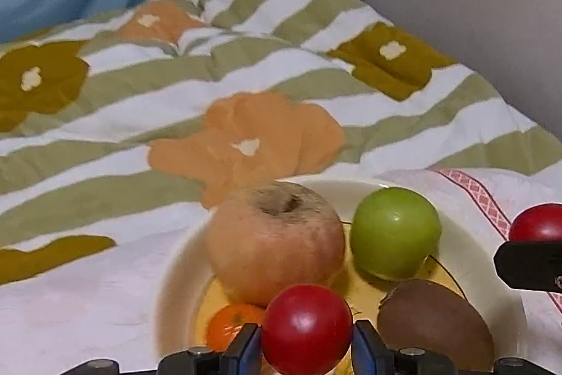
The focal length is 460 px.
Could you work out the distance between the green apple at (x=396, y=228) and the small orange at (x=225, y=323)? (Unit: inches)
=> 4.1
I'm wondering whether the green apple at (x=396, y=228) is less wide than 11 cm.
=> yes
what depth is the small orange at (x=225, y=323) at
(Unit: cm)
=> 22.1
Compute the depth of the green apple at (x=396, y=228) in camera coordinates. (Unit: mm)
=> 249
